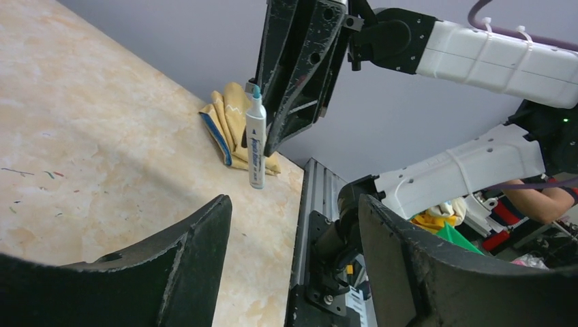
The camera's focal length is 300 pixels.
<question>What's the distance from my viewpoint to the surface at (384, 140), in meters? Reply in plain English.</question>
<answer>The estimated depth of the surface at (384, 140) from the camera is 0.718 m.</answer>
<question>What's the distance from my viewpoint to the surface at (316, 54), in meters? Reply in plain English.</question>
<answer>The estimated depth of the surface at (316, 54) from the camera is 0.220 m.</answer>
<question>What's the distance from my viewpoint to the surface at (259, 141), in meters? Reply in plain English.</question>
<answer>The estimated depth of the surface at (259, 141) from the camera is 0.198 m.</answer>
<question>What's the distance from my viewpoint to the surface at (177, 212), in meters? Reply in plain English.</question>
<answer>The estimated depth of the surface at (177, 212) from the camera is 0.378 m.</answer>
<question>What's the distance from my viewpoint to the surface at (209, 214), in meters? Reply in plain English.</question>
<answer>The estimated depth of the surface at (209, 214) from the camera is 0.114 m.</answer>
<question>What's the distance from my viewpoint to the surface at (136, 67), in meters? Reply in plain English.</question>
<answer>The estimated depth of the surface at (136, 67) from the camera is 0.566 m.</answer>
